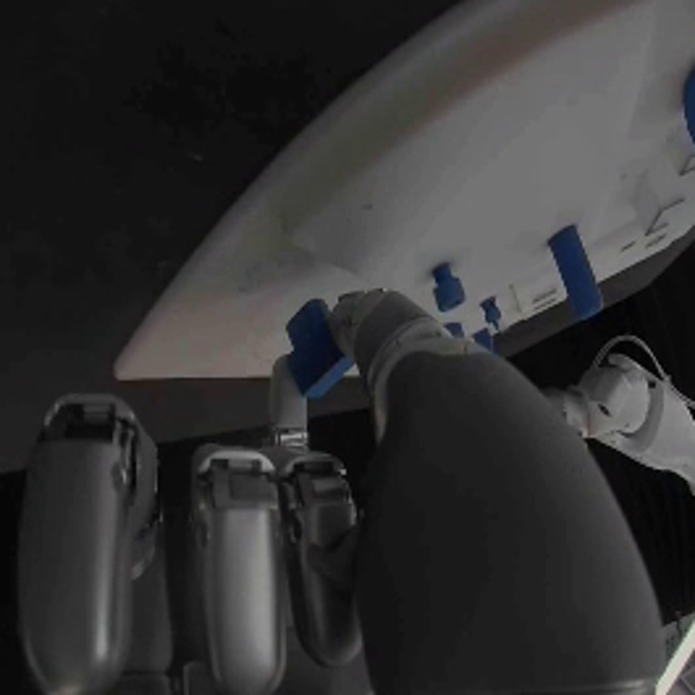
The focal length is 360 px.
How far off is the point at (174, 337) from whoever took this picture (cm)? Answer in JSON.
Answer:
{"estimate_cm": 14.6}
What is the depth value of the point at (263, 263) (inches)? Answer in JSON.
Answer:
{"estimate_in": 5.0}
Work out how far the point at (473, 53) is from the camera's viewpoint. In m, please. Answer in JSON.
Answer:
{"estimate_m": 0.070}
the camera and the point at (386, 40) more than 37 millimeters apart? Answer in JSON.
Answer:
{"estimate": true}
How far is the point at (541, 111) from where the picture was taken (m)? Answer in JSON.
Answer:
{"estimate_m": 0.079}
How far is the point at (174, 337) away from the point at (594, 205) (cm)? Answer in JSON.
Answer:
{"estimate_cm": 19.9}
